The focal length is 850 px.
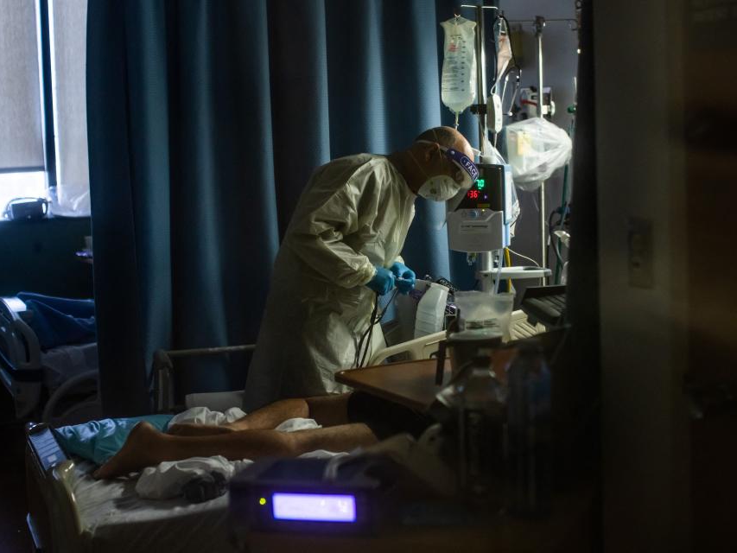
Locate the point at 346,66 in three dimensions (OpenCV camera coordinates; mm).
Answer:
(-90, -880, 3580)

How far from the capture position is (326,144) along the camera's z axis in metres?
3.40

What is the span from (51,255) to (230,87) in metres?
1.76

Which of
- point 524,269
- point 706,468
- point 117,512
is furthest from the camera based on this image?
point 524,269

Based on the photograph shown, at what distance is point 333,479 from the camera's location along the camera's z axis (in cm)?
123

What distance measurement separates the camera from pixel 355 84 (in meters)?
3.55

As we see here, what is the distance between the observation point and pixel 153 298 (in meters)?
3.13

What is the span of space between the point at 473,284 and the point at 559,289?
201 cm

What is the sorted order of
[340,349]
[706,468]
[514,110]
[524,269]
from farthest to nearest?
[514,110]
[524,269]
[340,349]
[706,468]

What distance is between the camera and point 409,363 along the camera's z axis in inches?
86.2

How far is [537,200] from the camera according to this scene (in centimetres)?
421

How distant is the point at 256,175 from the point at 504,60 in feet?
4.09

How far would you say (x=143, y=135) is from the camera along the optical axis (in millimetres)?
3086

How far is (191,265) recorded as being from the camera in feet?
10.6

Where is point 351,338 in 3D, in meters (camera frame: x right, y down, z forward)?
(-0.06, 0.21, 2.87)

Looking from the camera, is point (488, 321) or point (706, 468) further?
point (488, 321)

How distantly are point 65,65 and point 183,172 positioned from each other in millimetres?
1674

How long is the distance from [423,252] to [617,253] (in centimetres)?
234

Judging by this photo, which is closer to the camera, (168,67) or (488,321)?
(488,321)

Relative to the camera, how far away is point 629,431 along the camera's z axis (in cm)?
139

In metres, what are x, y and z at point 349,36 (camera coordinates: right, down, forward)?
(-0.08, -1.00, 3.56)

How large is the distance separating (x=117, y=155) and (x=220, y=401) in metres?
0.95

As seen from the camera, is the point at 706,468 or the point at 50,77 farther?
the point at 50,77
